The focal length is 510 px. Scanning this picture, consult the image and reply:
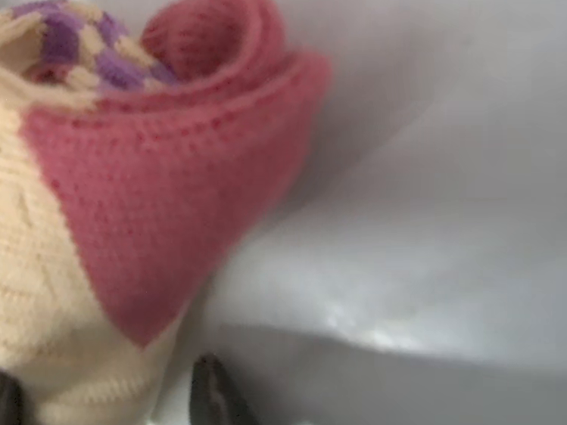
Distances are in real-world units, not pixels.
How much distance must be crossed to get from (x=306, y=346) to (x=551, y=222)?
0.04 m

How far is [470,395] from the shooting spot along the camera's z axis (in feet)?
0.26

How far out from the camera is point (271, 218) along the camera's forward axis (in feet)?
0.30

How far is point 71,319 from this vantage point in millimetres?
73

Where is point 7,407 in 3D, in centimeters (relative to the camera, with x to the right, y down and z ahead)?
(-4.3, 3.0, 7.9)

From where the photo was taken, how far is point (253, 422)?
3.38 inches

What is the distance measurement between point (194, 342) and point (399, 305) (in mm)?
45

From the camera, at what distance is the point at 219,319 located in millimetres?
103

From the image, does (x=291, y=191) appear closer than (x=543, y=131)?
No

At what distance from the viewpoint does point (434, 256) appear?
76 millimetres

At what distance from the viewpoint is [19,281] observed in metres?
0.07

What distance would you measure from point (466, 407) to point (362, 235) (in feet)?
0.07

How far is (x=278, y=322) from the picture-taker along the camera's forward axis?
0.09m

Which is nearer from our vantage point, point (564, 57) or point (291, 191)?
point (564, 57)

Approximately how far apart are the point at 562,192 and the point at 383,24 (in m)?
0.03

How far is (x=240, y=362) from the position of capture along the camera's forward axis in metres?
0.10

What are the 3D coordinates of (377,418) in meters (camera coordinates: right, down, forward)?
(0.011, 0.026, 0.087)

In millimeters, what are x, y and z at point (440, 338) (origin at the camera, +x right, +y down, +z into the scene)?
(18, 14, 79)

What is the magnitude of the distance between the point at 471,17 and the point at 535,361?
0.04 meters
